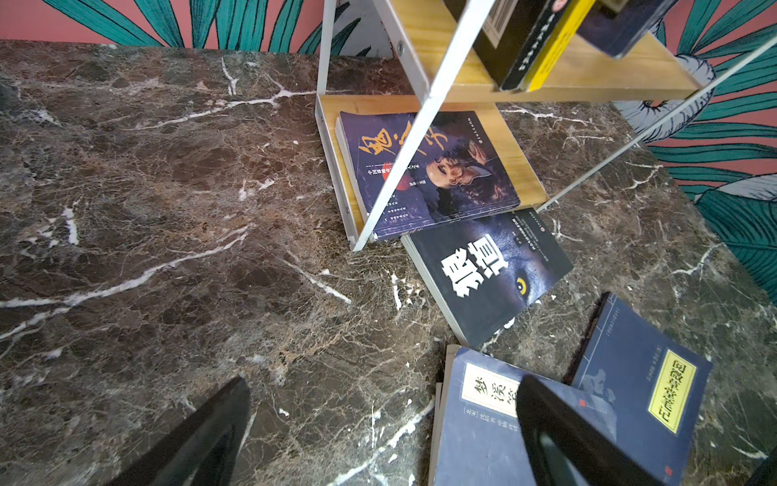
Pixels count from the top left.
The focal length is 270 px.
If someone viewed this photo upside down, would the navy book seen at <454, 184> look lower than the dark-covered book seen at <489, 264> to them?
yes
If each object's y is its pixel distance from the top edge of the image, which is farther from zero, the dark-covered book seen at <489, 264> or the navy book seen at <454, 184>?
the dark-covered book
